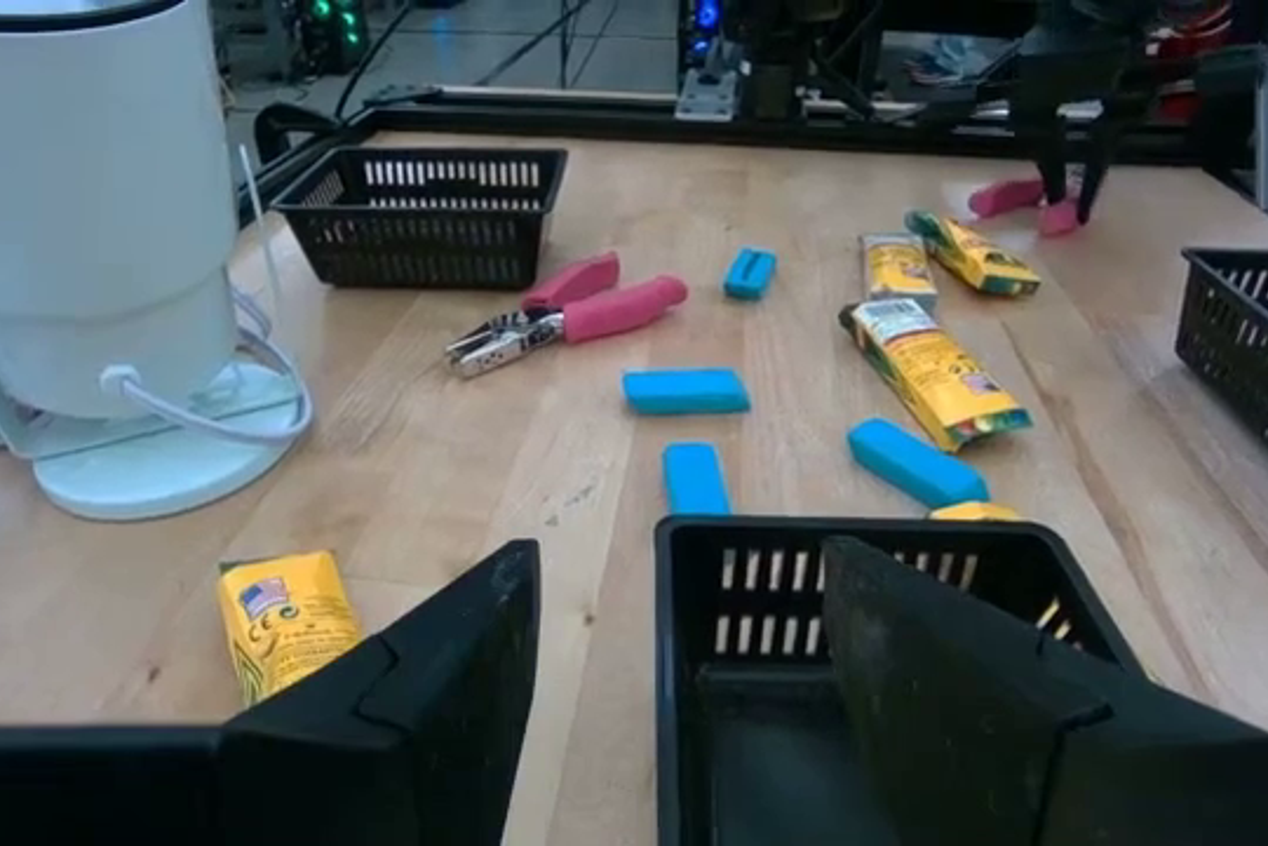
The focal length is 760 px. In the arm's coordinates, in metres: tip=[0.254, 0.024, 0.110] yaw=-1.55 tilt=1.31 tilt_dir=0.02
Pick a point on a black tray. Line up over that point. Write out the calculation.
Black tray: at (764, 734)
Spot straight below the gripper: (659, 820)
Error right in the image ≈ 0.036 m
Error up in the image ≈ 0.055 m
Image right, in the arm's axes = (cos(yaw), sin(yaw)) = (cos(-1.55), sin(-1.55)) = (0.021, -1.000)
Image up, in the arm's axes = (-sin(yaw), cos(yaw)) = (1.000, 0.021)
Move = error right · image right + error up · image up = 0.036 · (0.021, -1.000) + 0.055 · (1.000, 0.021) = (0.056, -0.035) m
Target = tip + move = (0.254, 0.024) + (0.056, -0.035) = (0.310, -0.011) m
Length of the move = √(0.056² + (-0.035)²) = 0.066 m
Lined up before the move (within 0.02 m)? 0.066 ≥ 0.02, so no
